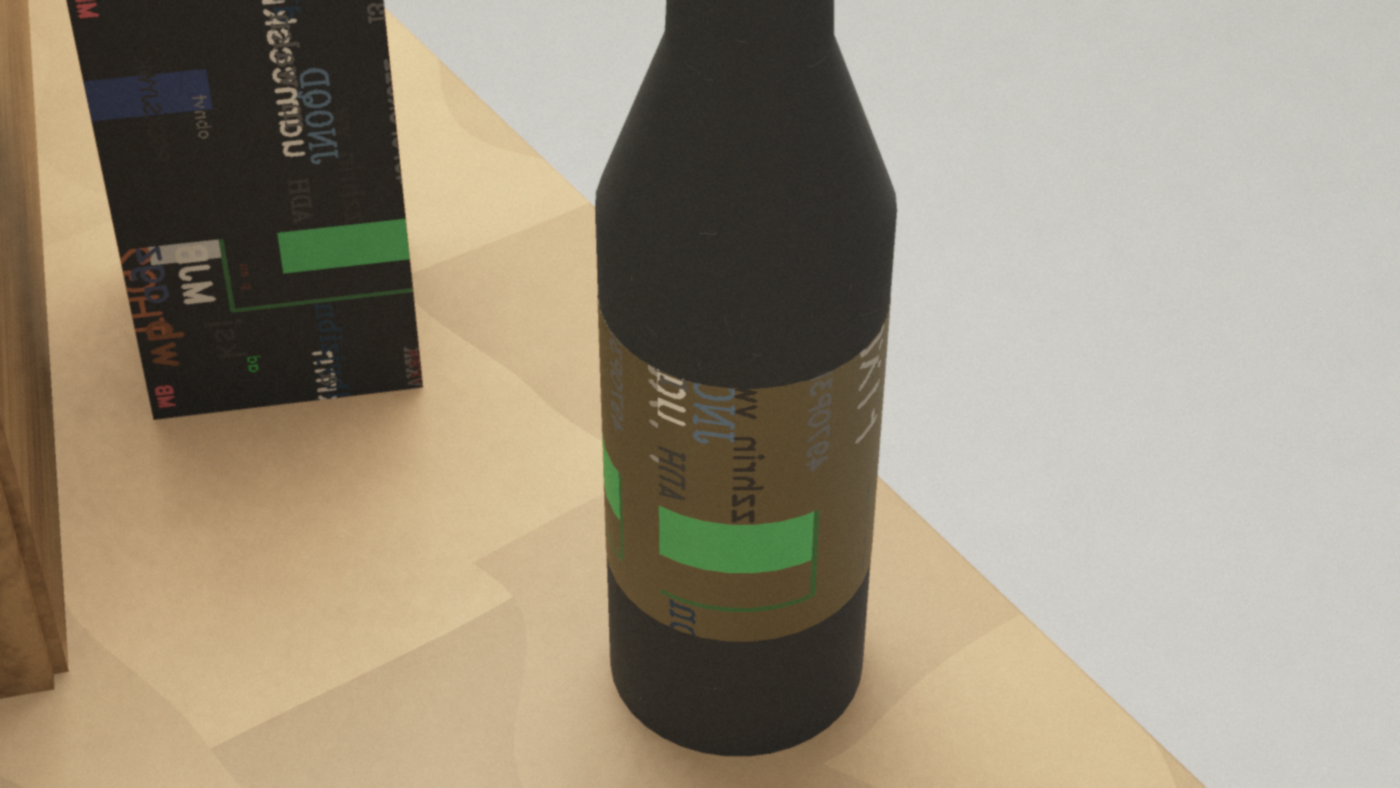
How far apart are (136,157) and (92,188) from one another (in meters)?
0.135

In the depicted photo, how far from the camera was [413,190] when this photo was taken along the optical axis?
27.84 inches

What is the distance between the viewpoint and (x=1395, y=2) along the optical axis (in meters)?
1.954

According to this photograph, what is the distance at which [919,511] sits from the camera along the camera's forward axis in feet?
5.055

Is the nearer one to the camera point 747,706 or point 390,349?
point 747,706

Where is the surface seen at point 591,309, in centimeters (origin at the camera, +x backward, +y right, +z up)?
(-66.9, -3.0, 2.3)

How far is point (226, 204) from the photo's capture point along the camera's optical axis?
1.945 feet

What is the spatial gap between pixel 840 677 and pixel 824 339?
4.34 inches

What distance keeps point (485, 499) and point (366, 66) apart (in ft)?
0.376

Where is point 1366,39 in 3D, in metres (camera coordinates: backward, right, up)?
(-1.917, 0.523, 0.278)

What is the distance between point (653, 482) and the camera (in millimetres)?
505

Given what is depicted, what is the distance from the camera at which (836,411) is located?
0.491 metres

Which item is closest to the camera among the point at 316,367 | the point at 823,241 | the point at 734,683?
the point at 823,241

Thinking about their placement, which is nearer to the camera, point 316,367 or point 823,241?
point 823,241

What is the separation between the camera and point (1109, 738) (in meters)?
0.561

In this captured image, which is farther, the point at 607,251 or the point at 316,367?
the point at 316,367

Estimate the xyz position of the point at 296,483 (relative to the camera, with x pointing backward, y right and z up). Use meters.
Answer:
(-0.620, -0.102, -0.023)

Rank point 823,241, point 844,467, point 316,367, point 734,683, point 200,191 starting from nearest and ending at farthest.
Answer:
point 823,241 → point 844,467 → point 734,683 → point 200,191 → point 316,367

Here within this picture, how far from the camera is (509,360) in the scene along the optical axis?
65.4 cm

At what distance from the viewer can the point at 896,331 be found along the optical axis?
5.462 feet

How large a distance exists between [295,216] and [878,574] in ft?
0.550

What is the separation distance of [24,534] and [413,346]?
0.417 feet

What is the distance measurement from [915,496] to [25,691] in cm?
102.5
